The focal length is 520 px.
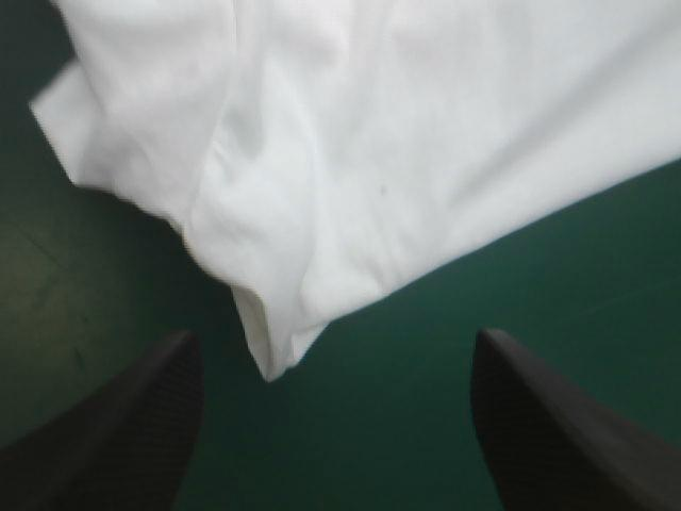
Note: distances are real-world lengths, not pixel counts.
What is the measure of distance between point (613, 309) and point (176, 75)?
209 mm

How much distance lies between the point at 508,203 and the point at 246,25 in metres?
0.12

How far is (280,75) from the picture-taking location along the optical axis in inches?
7.24

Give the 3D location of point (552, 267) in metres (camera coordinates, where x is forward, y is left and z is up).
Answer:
(0.232, -0.095, -0.017)

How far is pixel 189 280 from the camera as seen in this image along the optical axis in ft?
0.69

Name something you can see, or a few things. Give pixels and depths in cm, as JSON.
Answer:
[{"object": "T-shirt", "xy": [426, 128], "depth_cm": 20.2}]

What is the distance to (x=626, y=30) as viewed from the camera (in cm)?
20.6

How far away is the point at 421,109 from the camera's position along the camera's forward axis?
0.20 metres

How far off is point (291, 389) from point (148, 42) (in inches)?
5.79

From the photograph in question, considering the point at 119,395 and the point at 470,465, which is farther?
the point at 470,465

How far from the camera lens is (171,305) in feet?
0.69

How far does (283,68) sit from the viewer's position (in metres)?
0.18

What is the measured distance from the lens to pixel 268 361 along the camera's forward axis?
211 mm

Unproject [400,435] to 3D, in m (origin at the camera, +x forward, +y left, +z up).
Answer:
(0.239, -0.029, -0.094)

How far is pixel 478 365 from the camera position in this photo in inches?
4.55

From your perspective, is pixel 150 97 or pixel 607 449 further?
pixel 150 97

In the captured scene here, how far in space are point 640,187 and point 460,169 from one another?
8.4 centimetres

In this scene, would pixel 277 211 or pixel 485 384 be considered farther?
pixel 277 211
